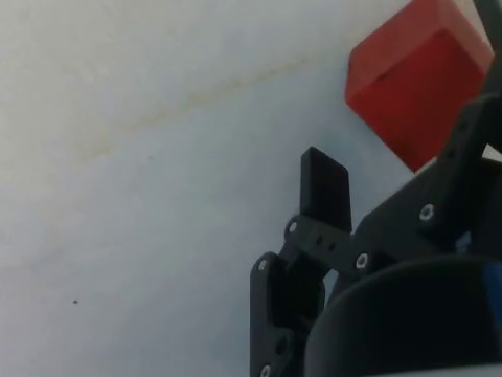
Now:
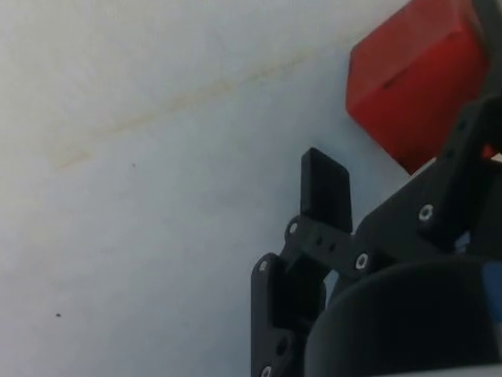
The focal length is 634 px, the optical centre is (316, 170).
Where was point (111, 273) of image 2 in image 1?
[125, 263]
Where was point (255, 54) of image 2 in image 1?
[263, 55]
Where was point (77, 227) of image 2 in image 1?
[95, 218]
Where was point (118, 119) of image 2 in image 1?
[137, 115]
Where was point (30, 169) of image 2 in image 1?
[54, 162]
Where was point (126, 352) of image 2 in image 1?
[136, 340]
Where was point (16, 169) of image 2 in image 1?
[40, 162]
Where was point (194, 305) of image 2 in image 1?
[201, 294]
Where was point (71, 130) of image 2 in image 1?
[93, 125]
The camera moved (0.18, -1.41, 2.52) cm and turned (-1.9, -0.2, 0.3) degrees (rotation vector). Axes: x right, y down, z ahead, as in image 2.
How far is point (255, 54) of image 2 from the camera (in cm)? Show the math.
Match in image 1: (263, 55)
Lens distortion: small
With the camera's turn undone = (263, 55) rotated by (1.9, 0.2, -0.3) degrees = (264, 33)
Parallax in y = 33 - 54 = -21 px
Pixels from centre = 33 - 170 = -137 px
Depth = (focal length × move down - pixels from centre × move ahead) / parallax = (634 × (-1.41) - (-137) × 2.52) / (-21) = (-893.94 - (-345.24)) / (-21) = -548.7 / (-21) = 26.1 cm
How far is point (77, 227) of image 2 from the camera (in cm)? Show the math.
Match in image 1: (95, 218)
Lens distortion: small
With the camera's turn undone = (95, 218) rotated by (1.9, 0.2, -0.3) degrees = (98, 198)
Parallax in y = 198 - 227 = -29 px
Pixels from centre = 198 - 170 = 28 px
Depth = (focal length × move down - pixels from centre × move ahead) / parallax = (634 × (-1.41) - 28 × 2.52) / (-29) = (-893.94 - 70.56) / (-29) = -964.5 / (-29) = 33.3 cm
